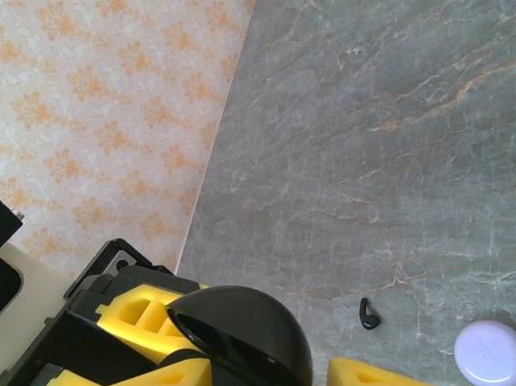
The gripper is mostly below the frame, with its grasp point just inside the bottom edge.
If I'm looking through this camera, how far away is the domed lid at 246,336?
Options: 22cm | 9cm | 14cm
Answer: 9cm
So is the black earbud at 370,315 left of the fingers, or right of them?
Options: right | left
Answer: right
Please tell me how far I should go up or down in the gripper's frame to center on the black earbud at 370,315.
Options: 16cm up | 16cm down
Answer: 16cm down
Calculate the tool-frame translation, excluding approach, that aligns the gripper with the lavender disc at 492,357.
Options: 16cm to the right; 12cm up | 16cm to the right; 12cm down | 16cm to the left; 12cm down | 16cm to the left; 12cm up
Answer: 16cm to the right; 12cm down
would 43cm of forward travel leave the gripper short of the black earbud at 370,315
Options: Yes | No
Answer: No
